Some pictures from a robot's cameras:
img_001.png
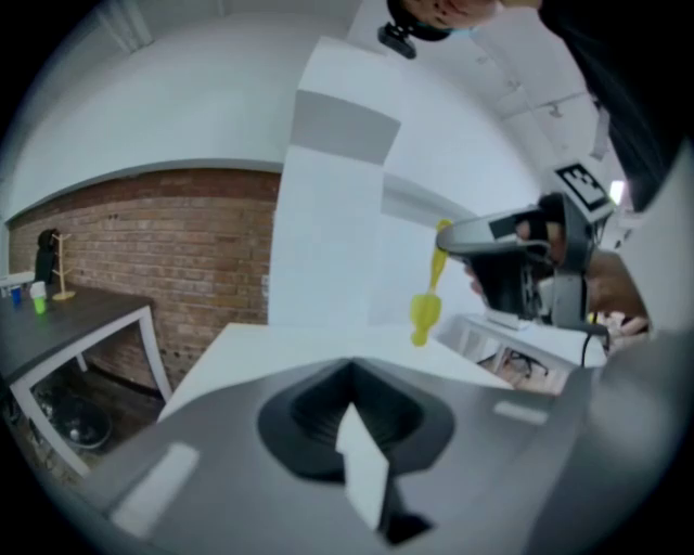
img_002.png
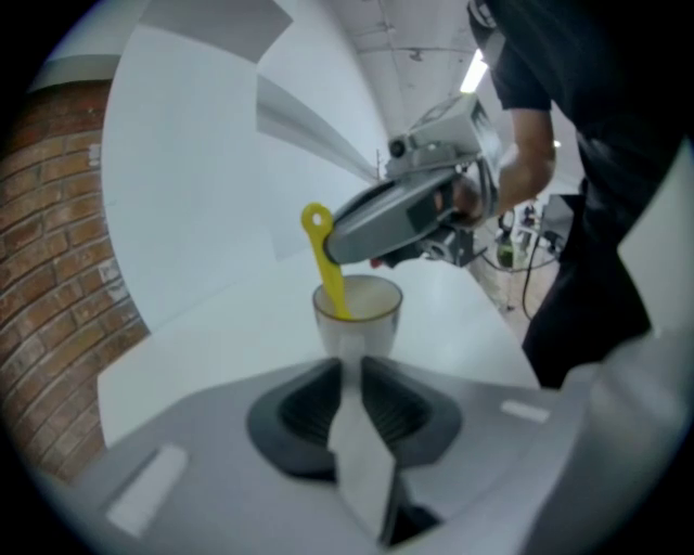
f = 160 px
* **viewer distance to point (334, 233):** 9.7 centimetres
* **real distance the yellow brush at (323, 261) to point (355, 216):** 3.6 centimetres
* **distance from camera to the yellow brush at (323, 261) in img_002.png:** 10.7 centimetres
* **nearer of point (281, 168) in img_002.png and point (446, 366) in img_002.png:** point (446, 366) in img_002.png
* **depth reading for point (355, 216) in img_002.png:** 9.8 centimetres
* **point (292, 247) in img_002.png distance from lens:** 87.6 centimetres
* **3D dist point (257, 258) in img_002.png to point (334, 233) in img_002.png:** 45.9 centimetres
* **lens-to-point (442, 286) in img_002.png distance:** 32.4 centimetres
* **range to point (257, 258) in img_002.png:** 46.5 centimetres
